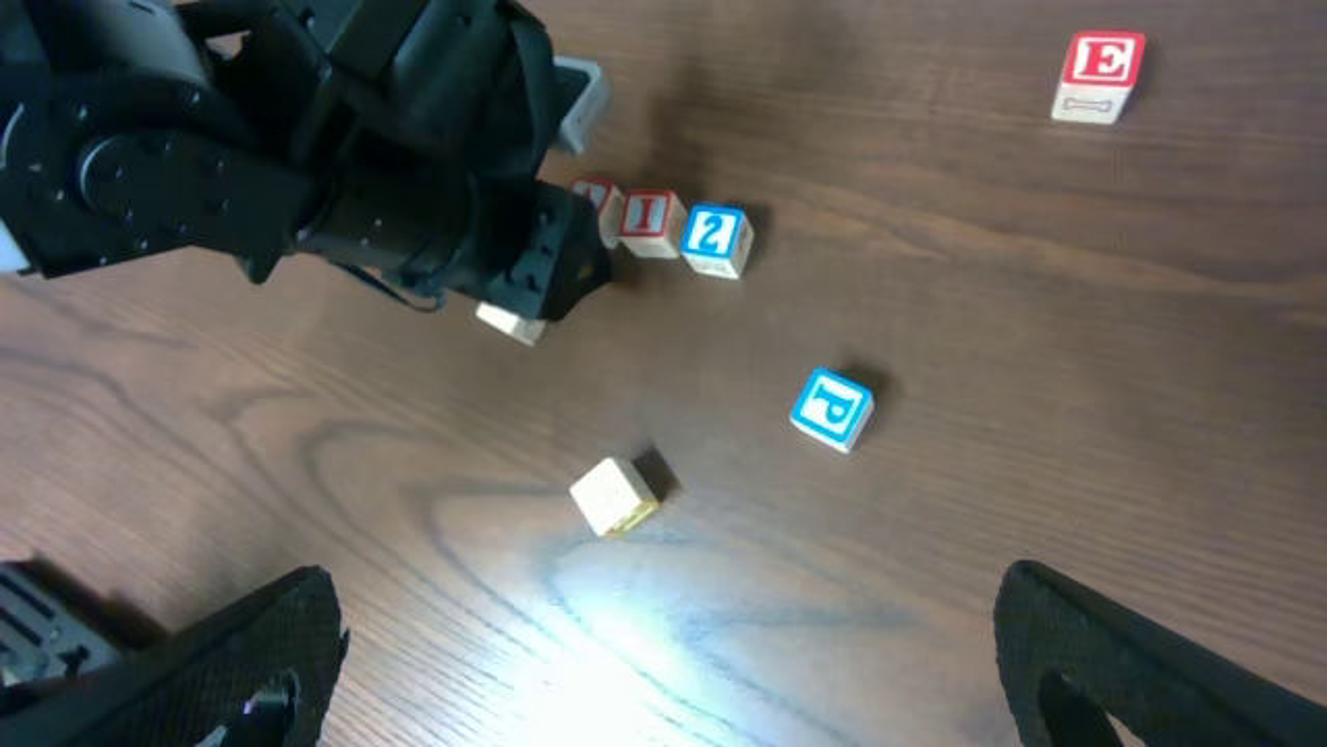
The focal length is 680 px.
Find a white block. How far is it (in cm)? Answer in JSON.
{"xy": [614, 499], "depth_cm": 35.1}
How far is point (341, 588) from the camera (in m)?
0.433
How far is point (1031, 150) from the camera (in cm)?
34.9
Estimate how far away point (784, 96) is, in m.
0.407
